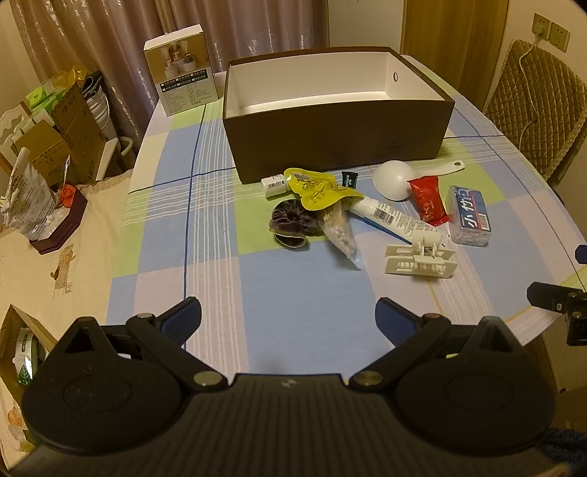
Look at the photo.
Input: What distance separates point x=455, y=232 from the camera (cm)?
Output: 28.1 cm
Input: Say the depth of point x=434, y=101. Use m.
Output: 0.270 m
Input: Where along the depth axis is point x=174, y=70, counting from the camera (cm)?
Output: 37.5 cm
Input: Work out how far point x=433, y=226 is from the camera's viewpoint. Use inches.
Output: 11.5 in
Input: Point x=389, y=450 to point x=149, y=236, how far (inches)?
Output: 13.3 in
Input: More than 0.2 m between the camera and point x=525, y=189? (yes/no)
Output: yes
